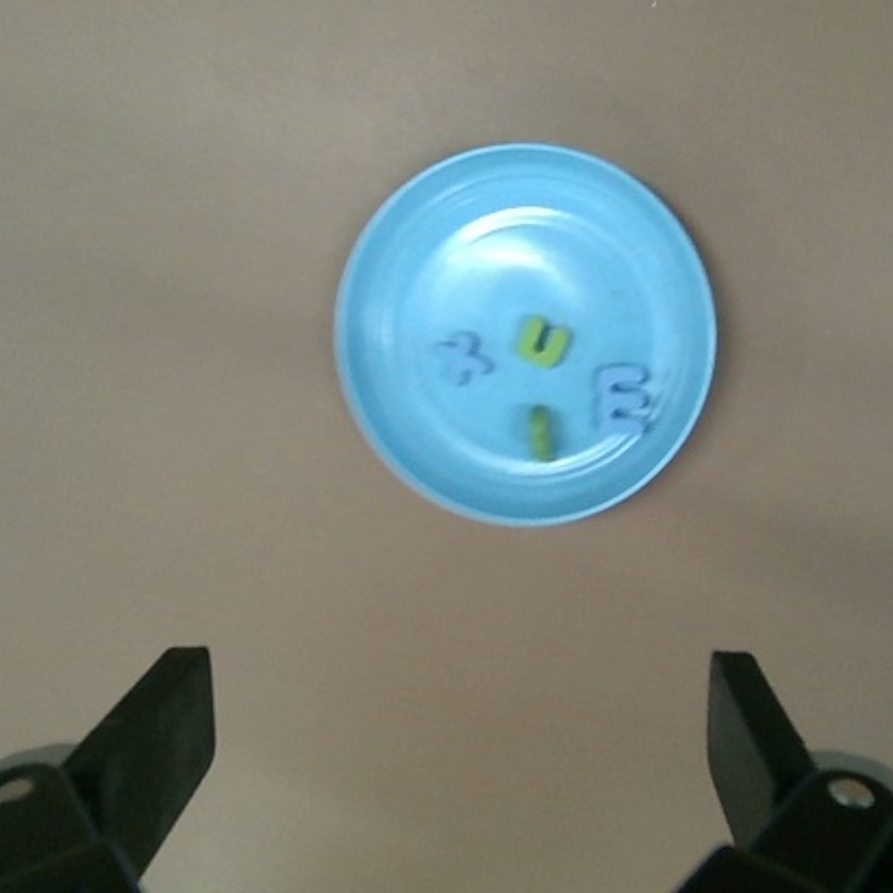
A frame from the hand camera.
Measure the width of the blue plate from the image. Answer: 7.9 inches.
